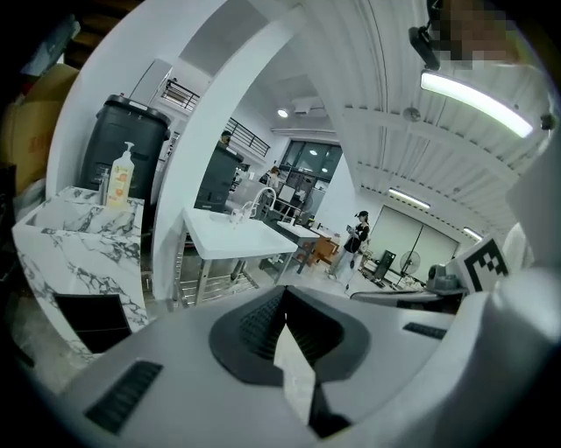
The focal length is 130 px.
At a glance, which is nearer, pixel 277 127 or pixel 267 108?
pixel 267 108

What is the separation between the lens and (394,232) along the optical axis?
4.148m

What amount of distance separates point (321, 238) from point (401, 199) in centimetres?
379.9

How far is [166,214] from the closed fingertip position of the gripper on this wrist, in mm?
883

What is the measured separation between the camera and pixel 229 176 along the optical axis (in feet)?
4.015

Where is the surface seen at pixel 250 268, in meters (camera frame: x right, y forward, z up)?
(-0.467, 1.808, -0.659)

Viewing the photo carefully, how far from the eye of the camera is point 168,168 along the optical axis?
0.558 metres

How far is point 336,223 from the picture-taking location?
5269 mm

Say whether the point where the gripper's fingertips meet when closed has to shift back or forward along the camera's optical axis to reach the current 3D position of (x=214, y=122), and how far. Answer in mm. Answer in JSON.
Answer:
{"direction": "forward", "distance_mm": 505}

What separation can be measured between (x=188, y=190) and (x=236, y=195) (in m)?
1.329

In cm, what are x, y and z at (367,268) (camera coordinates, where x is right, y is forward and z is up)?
(316.2, 429.1, -171.4)

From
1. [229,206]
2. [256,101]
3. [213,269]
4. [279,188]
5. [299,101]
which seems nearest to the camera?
[213,269]

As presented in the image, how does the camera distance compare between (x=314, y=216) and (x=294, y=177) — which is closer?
(x=314, y=216)

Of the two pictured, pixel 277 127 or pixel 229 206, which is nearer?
pixel 229 206

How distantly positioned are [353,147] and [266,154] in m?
6.040

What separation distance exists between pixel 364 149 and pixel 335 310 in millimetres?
3435

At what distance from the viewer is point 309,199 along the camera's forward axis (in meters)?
6.020

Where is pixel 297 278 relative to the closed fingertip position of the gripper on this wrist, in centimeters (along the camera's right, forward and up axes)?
(24.1, 201.4, -90.2)

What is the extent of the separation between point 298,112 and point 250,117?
8.244ft

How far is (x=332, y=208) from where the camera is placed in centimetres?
541.1

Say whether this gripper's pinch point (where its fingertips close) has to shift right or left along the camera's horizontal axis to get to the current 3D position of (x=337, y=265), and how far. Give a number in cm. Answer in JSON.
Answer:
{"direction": "right", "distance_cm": 122.6}

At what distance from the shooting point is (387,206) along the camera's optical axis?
4.382 metres

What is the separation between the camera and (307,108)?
4.364 meters

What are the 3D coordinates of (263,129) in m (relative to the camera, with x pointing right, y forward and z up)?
(-1.073, 6.394, 5.134)

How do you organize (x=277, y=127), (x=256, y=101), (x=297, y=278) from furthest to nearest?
(x=277, y=127) > (x=256, y=101) > (x=297, y=278)

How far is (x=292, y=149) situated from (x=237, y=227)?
24.450ft

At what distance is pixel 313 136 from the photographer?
5830 mm
